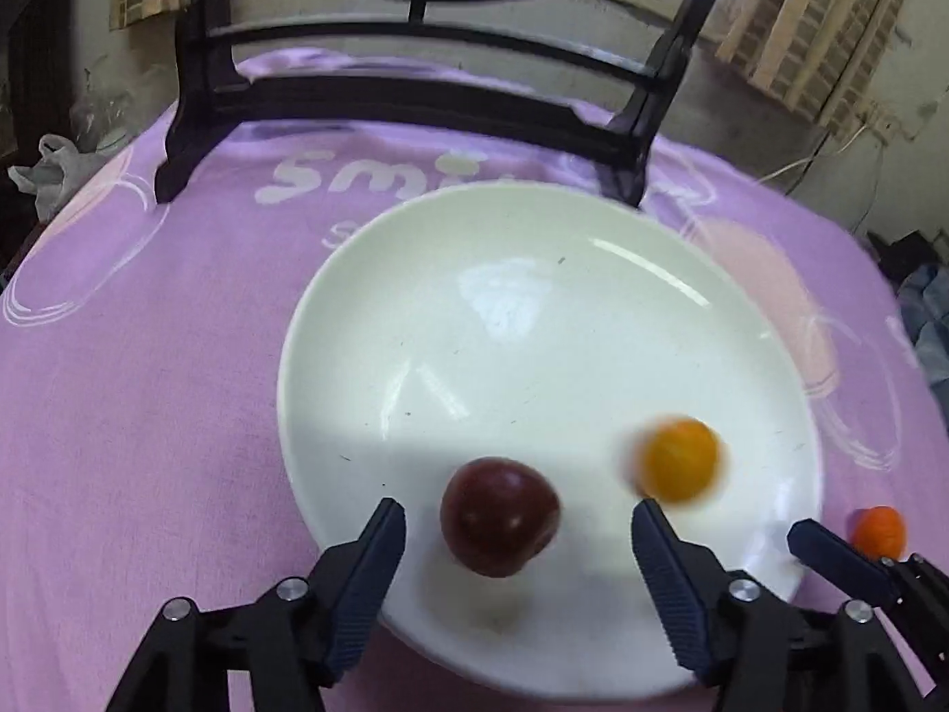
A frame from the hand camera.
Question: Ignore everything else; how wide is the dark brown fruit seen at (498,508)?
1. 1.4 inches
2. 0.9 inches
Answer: 1.

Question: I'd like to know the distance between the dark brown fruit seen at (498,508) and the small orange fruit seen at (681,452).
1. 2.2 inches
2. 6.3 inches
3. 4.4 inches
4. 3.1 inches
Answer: 4.

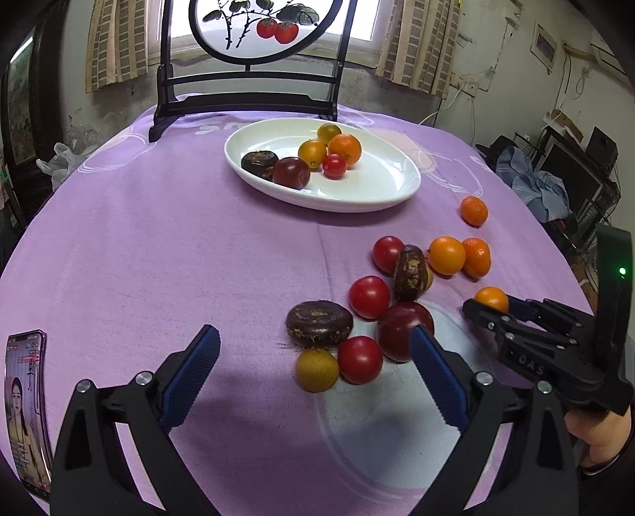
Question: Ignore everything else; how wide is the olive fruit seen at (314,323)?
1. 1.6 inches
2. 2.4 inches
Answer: 1.

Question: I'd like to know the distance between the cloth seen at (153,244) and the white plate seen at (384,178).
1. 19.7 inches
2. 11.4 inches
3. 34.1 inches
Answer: 2.

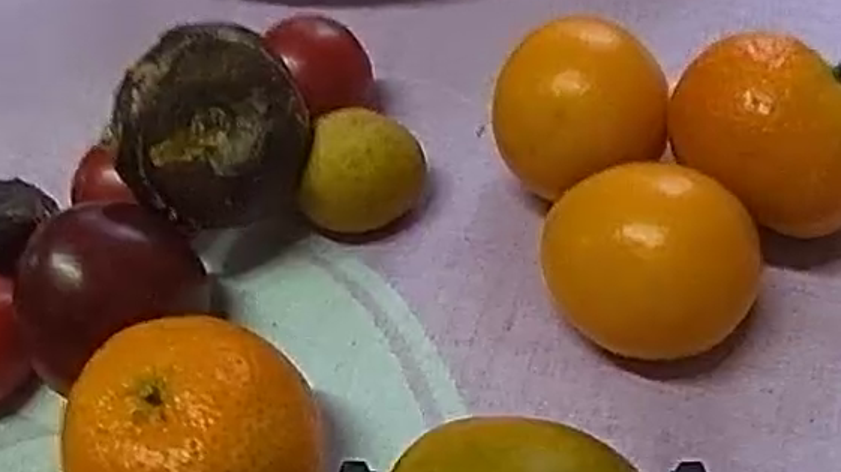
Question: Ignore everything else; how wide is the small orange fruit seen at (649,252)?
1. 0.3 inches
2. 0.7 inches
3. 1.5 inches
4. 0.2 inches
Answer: 3.

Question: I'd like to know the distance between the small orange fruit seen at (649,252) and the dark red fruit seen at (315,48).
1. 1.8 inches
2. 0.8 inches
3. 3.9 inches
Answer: 3.

